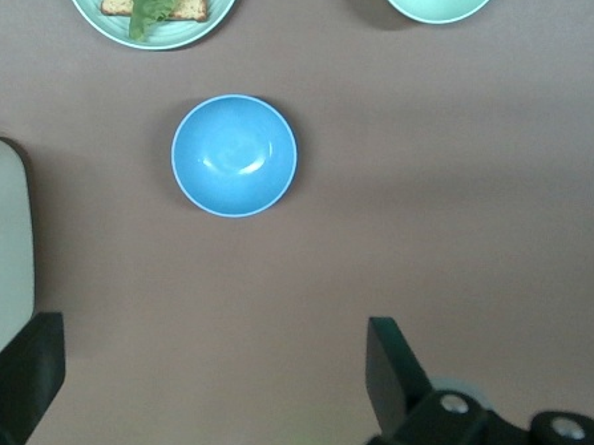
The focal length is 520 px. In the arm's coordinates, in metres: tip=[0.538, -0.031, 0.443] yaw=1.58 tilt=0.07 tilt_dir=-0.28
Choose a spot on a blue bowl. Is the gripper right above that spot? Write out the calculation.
Blue bowl: pixel (234, 150)
Spot straight below the gripper: (247, 146)
Gap right in the image ≈ -0.015 m
Gap up in the image ≈ -0.005 m
Image right, in the arm's axes = (cos(yaw), sin(yaw)) = (cos(1.58), sin(1.58)) = (-0.009, 1.000)
Image up, in the arm's axes = (-sin(yaw), cos(yaw)) = (-1.000, -0.009)
Move = gap right × image right + gap up × image up = -0.015 × (-0.009, 1.000) + (-0.005) × (-1.000, -0.009) = (0.005, -0.015) m
Target = tip + move = (0.538, -0.031) + (0.005, -0.015) = (0.543, -0.046) m
Distance to move = √(0.005² + (-0.015)²) = 0.016 m
Lined up (within 0.02 m)? 0.016 < 0.02, so yes
